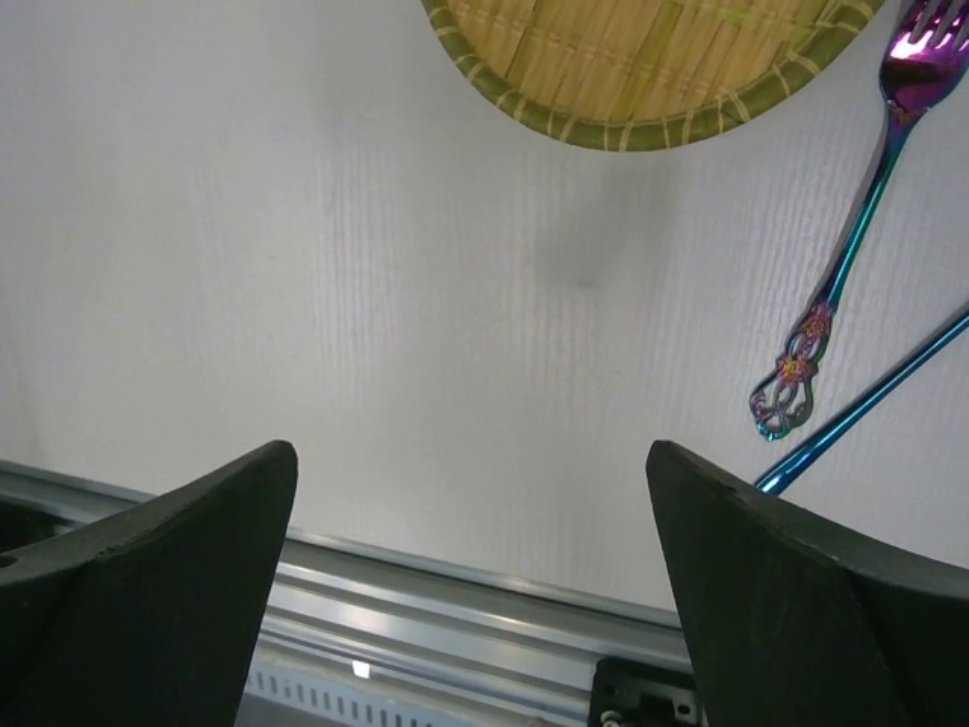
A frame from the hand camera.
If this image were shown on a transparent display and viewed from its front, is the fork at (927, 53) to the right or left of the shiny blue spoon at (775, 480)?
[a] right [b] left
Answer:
[a] right
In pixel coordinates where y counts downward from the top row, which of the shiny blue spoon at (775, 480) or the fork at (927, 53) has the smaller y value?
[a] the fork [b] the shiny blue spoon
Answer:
[a] the fork
